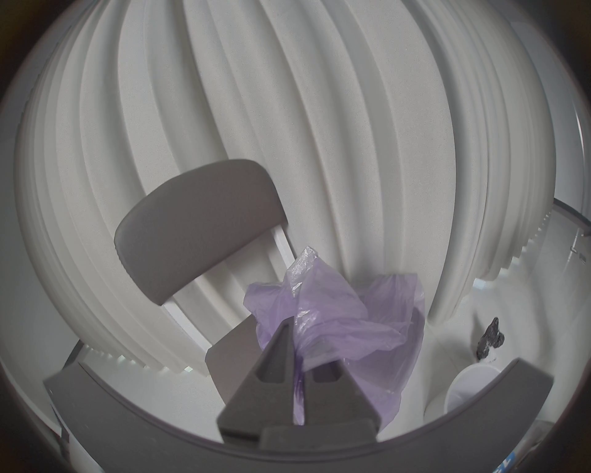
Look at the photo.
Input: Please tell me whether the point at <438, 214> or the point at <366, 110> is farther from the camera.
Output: point at <438, 214>
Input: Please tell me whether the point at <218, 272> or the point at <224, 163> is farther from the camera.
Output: point at <218, 272>
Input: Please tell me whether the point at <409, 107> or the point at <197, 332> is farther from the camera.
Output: point at <197, 332>
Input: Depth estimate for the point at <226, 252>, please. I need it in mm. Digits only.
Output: 354
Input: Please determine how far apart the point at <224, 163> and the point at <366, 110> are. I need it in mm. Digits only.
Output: 315
